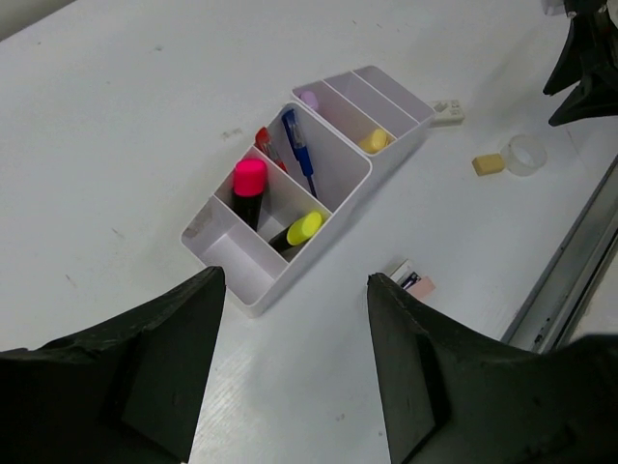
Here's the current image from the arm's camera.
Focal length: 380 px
the spot at pixel column 500, row 195 observed depth = 46.4 cm.
the spot at pixel column 328, row 360 depth estimate = 37.7 cm.
measured depth of the spot at pixel column 128, row 88 = 47.4 cm.
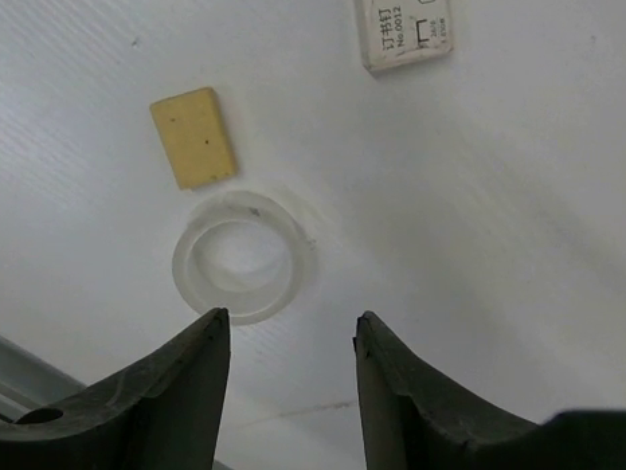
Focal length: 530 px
the spot at pixel column 128, row 247 observed depth = 21.6 cm.
the spot at pixel column 89, row 329 depth estimate = 22.8 cm.
measured depth of the spot at pixel column 218, row 270 = 22.1 cm.
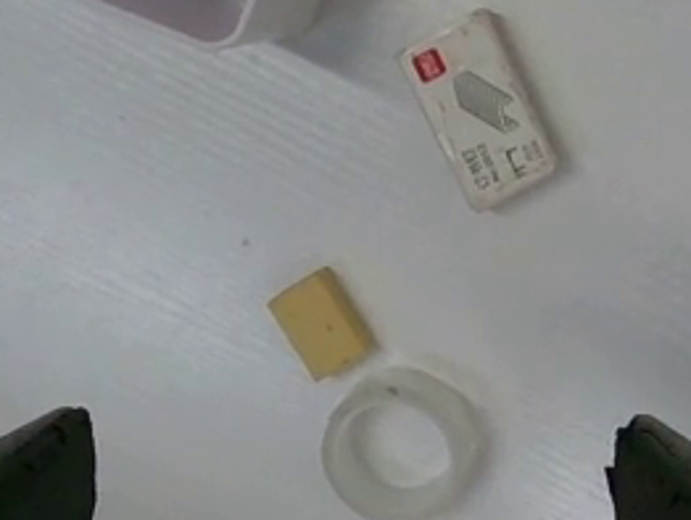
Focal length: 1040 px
the spot at pixel column 344, row 196 observed depth = 34.9 cm.
the spot at pixel column 275, row 344 depth estimate = 36.8 cm.
measured depth of the spot at pixel column 135, row 336 = 38.1 cm.
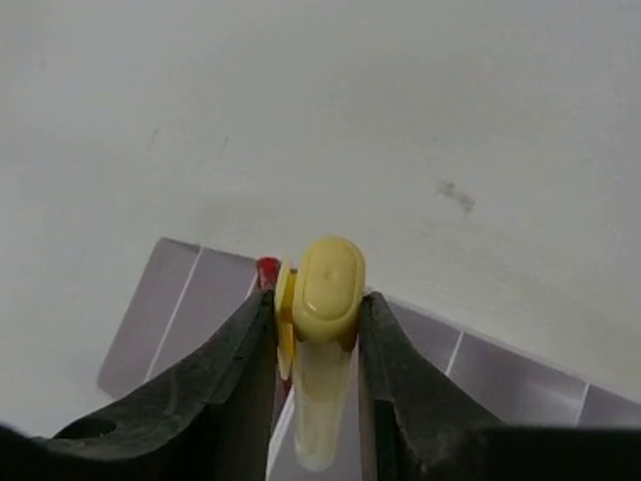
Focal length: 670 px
the spot at pixel column 427, row 349 observed depth = 27.1 cm.
the spot at pixel column 274, row 263 depth estimate = 29.6 cm.
measured depth of the spot at pixel column 442, row 378 = 9.5 cm.
